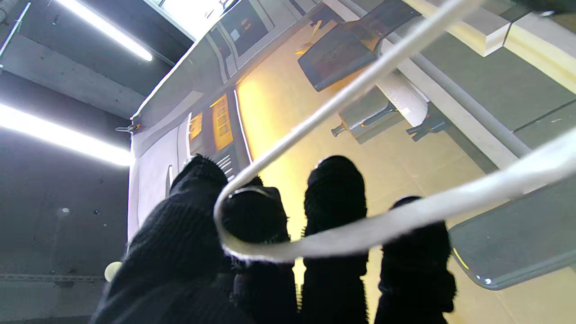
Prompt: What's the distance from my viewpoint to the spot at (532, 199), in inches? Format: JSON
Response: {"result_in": 11.8}

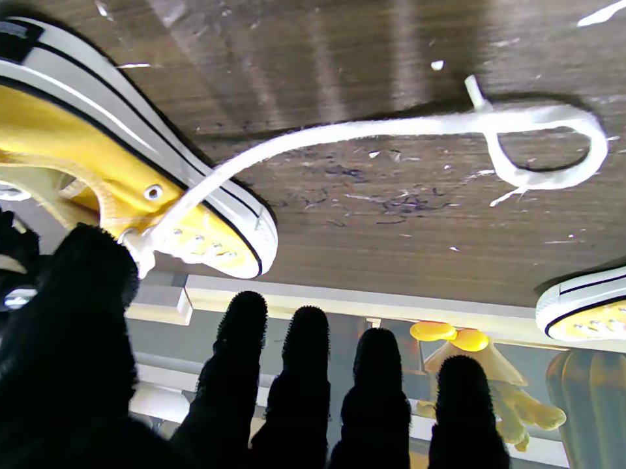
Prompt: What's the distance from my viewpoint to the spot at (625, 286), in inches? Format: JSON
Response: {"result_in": 11.2}

